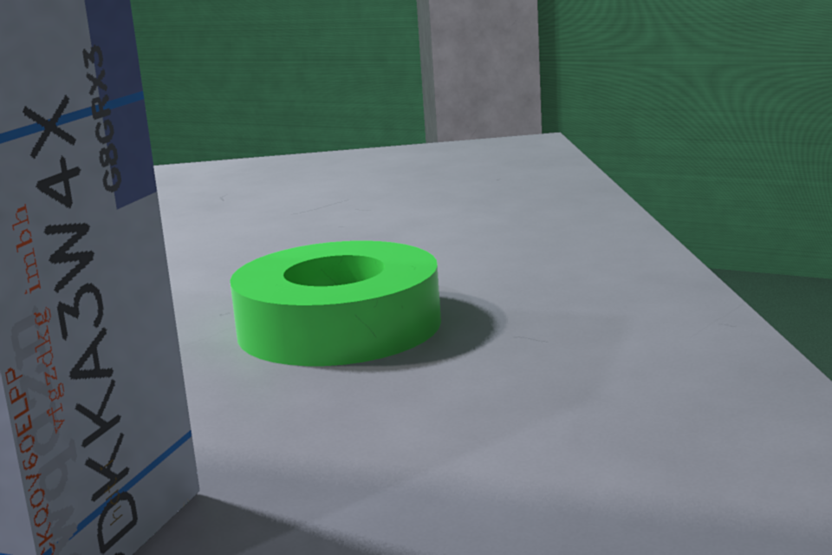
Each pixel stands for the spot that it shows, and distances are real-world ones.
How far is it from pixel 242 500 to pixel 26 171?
0.310 feet

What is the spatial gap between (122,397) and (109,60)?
0.068m

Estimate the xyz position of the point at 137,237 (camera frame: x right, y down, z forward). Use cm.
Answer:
(-5.7, -0.8, 23.2)

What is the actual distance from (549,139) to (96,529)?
1.445ft

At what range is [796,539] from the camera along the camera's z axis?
0.740ft

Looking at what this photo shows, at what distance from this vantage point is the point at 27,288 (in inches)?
7.92

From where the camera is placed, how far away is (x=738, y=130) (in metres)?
2.694

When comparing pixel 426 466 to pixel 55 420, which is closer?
pixel 55 420

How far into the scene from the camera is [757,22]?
8.526 ft

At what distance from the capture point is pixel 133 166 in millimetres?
230

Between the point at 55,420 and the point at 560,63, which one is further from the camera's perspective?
the point at 560,63

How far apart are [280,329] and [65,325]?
0.121 meters

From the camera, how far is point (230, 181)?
0.575 metres

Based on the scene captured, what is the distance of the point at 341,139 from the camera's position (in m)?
3.253

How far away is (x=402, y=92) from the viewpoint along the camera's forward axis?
3.109m

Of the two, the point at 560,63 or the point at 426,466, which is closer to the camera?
the point at 426,466

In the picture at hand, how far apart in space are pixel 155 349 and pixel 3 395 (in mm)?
47

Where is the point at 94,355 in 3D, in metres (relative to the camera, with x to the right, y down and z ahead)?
(-0.063, 0.015, 0.221)

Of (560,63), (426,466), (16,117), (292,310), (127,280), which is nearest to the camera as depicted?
(16,117)

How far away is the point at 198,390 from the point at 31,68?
13.8 centimetres

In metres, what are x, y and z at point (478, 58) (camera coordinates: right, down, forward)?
(0.148, -0.517, 2.663)

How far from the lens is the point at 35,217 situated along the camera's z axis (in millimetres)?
202

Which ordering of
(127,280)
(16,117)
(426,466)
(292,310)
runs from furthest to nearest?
(292,310) → (426,466) → (127,280) → (16,117)
